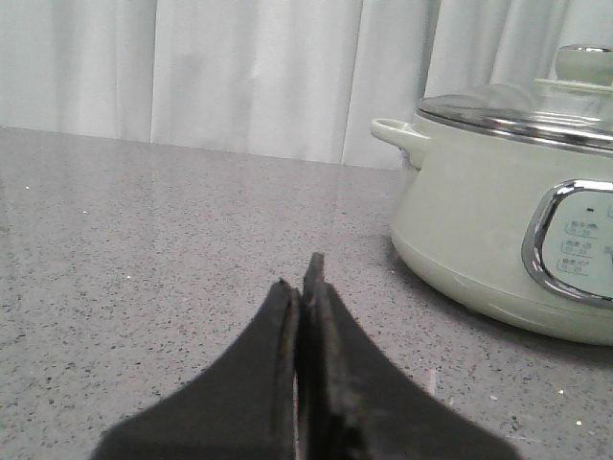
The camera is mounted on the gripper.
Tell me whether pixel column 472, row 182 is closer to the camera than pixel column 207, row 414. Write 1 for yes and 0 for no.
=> 0
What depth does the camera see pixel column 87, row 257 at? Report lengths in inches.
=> 14.6
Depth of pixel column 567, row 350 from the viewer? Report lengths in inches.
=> 12.1
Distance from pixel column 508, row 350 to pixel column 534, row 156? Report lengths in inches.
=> 4.8
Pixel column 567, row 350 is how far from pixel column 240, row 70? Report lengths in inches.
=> 23.9
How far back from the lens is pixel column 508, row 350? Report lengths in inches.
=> 11.8
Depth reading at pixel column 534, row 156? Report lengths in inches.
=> 11.1
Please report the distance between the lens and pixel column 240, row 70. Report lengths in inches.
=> 29.5
